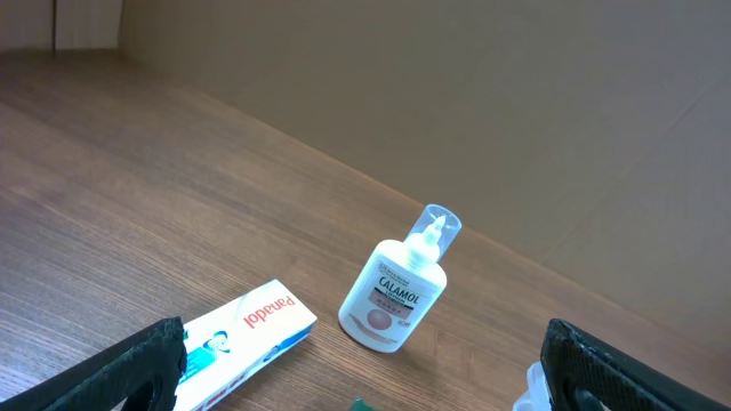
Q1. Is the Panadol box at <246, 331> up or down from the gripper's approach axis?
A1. Down.

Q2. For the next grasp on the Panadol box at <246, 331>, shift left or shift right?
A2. Left.

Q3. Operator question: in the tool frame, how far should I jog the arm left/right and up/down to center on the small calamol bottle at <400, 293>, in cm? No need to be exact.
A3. Right 3 cm, down 12 cm.

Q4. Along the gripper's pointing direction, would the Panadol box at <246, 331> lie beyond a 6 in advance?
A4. No.

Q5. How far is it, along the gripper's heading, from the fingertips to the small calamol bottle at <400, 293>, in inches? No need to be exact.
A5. Roughly 6 in.

